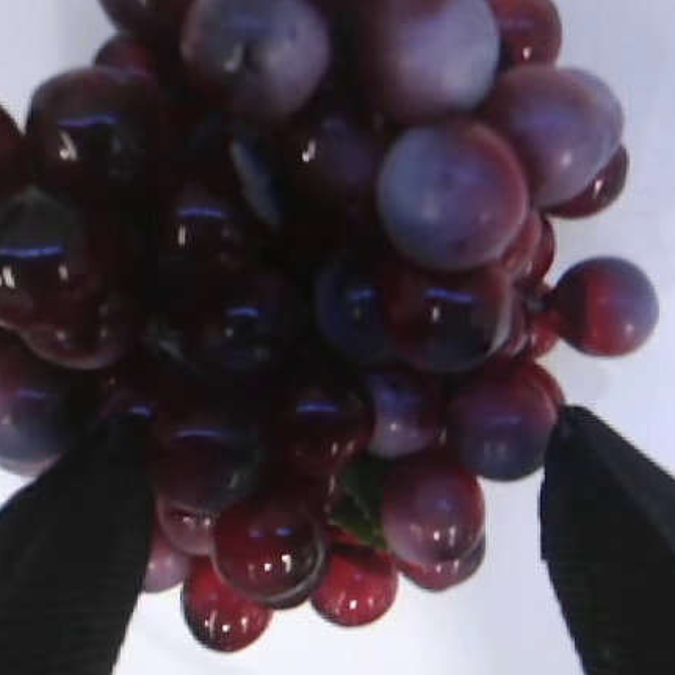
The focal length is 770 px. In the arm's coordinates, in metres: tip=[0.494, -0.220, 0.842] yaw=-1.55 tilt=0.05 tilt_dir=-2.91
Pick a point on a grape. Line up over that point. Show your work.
Grape: pixel (451, 185)
Going straight down, the gripper lands at: (342, 430)
Offset right in the picture ≈ 0.013 m
Offset up in the picture ≈ 0.046 m
Picture right, in the arm's axes = (cos(yaw), sin(yaw)) = (cos(-1.55), sin(-1.55)) = (0.021, -1.000)
Picture up, in the arm's axes = (-sin(yaw), cos(yaw)) = (1.000, 0.021)
Move = offset right × picture right + offset up × picture up = 0.013 × (0.021, -1.000) + 0.046 × (1.000, 0.021) = (0.046, -0.012) m
New position = tip + move = (0.494, -0.220) + (0.046, -0.012) = (0.540, -0.232) m
Length of the move = √(0.046² + (-0.012)²) = 0.048 m
Already lined up (within 0.02 m)? 0.048 ≥ 0.02, so no
